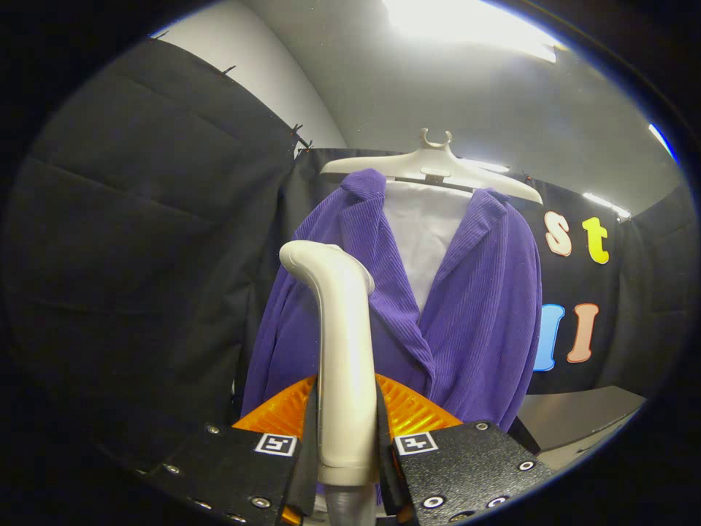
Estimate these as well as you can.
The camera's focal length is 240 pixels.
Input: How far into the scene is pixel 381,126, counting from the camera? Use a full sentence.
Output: Looking through the camera, pixel 381,126 is about 266.7 centimeters away.
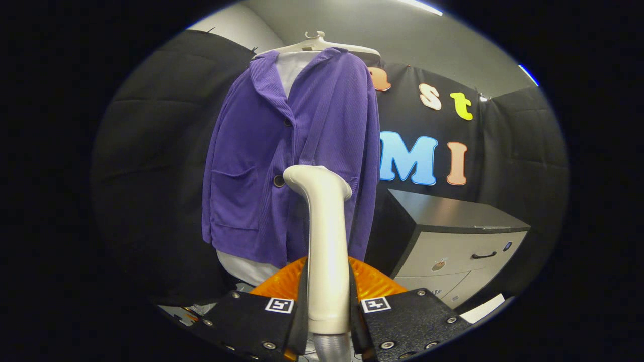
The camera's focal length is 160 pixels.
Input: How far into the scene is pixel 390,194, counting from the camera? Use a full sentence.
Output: Looking through the camera, pixel 390,194 is about 47.2 centimeters away.
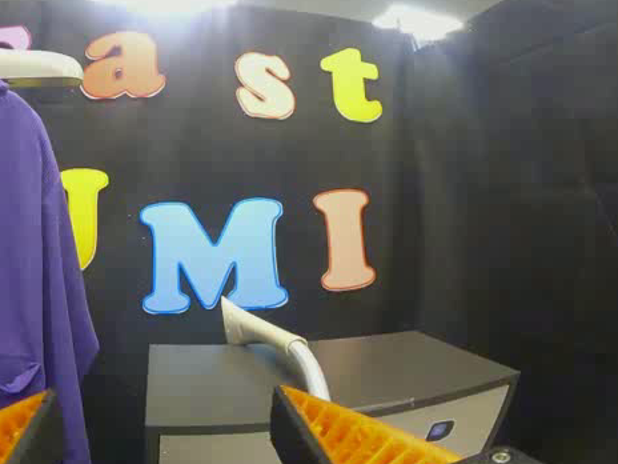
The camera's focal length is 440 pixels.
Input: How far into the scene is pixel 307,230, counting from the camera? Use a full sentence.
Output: Looking through the camera, pixel 307,230 is about 112.3 centimeters away.
